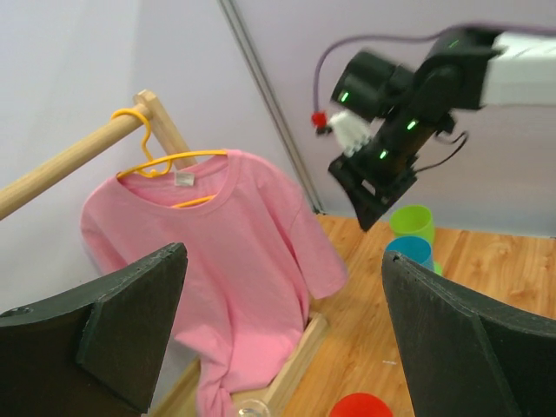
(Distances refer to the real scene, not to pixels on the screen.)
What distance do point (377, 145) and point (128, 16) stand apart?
0.583 metres

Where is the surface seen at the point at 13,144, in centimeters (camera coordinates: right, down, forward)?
(-45.3, -11.2, 56.2)

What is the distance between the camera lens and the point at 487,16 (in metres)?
0.570

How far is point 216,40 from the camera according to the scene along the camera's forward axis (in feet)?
2.699

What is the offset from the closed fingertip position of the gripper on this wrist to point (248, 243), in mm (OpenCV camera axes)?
(-62, 39, 456)

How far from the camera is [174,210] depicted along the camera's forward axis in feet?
1.883

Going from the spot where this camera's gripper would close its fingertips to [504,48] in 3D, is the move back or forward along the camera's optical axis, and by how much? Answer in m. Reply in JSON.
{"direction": "forward", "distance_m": 0.148}

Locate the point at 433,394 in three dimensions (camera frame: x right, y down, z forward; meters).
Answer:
(0.043, 0.053, 0.097)

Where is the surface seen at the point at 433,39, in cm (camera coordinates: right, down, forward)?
(28.7, -32.8, 64.0)

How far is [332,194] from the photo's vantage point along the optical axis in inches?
42.80

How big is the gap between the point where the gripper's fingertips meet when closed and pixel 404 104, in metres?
0.290

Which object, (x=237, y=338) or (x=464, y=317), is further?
(x=237, y=338)

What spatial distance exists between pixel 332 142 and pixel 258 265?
0.465 m

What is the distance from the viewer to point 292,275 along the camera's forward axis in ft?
2.185

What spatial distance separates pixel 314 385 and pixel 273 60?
765 mm

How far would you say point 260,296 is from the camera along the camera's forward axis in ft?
2.292

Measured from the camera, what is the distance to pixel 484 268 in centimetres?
71.3

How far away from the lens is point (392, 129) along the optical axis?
15.56 inches

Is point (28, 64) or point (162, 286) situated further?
point (28, 64)

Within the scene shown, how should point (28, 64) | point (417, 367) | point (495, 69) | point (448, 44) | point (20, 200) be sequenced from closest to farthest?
1. point (417, 367)
2. point (495, 69)
3. point (448, 44)
4. point (20, 200)
5. point (28, 64)

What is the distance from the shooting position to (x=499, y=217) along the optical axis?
0.803 metres

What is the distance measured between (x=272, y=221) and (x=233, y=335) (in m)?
0.337

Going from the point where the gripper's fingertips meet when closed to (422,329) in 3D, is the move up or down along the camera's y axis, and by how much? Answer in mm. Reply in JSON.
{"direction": "down", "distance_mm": 18}

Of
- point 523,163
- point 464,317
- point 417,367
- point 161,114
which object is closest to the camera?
point 464,317

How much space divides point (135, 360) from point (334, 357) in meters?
0.662

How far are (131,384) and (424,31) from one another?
2.420 ft

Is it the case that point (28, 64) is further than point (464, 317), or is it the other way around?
point (28, 64)
